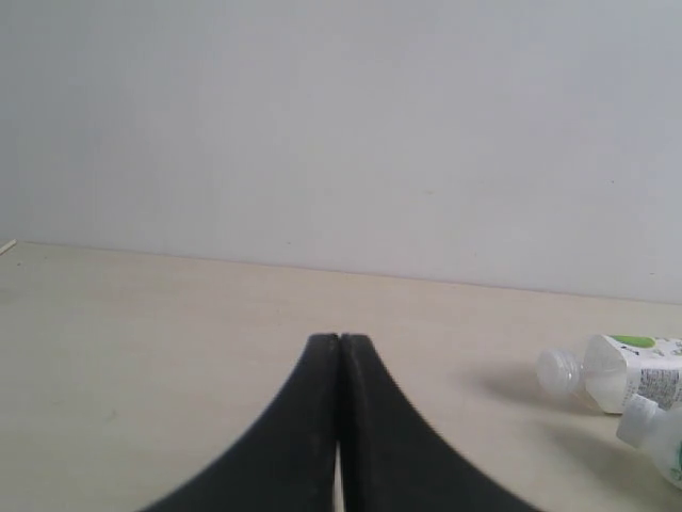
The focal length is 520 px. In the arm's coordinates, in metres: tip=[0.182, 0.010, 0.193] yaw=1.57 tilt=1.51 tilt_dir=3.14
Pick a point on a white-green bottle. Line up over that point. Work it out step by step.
White-green bottle: pixel (619, 367)
Going straight down, the gripper lands: below the picture
Offset right in the picture ≈ 0.272 m
Offset up in the picture ≈ 0.290 m
Picture right, in the arm's axes = (cos(yaw), sin(yaw)) = (cos(1.57), sin(1.57)) = (0.001, 1.000)
Picture up, in the arm's axes = (-sin(yaw), cos(yaw)) = (-1.000, 0.001)
Move = offset right × picture right + offset up × picture up = 0.272 × (0.001, 1.000) + 0.290 × (-1.000, 0.001) = (-0.290, 0.272) m
Goal = tip + move = (0.182, 0.010) + (-0.290, 0.272) = (-0.108, 0.282) m
Length of the move = √((-0.290)² + 0.272²) = 0.398 m
Lined up already (within 0.02 m)? 0.398 ≥ 0.02, so no
